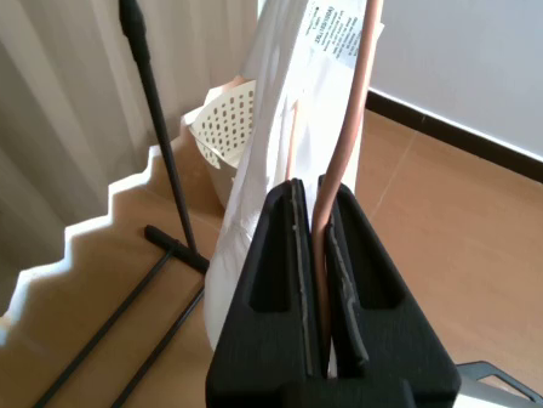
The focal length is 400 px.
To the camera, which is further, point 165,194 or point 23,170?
point 165,194

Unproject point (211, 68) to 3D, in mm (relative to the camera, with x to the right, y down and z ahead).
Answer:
(-226, -509, 1475)

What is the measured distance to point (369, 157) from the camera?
5.025 feet

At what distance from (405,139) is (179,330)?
1.109m

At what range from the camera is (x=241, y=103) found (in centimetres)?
128.0

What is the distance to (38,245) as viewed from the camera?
3.811 ft

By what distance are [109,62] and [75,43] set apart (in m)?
0.122

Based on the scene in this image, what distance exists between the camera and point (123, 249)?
4.178 ft

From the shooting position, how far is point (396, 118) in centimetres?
156.9

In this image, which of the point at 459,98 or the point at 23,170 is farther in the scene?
the point at 459,98

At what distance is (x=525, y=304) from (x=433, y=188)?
490mm

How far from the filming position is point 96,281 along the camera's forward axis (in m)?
1.205

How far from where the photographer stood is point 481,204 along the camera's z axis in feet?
4.620

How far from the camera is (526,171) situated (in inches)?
56.91

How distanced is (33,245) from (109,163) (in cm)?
33.1

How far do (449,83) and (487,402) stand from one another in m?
1.031

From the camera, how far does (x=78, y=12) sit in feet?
2.995

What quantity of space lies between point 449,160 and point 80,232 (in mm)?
1383

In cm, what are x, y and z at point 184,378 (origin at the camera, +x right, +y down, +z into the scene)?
(-22.9, 45.9, 102.2)

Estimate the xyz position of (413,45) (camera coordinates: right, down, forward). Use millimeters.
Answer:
(486, -541, 1321)
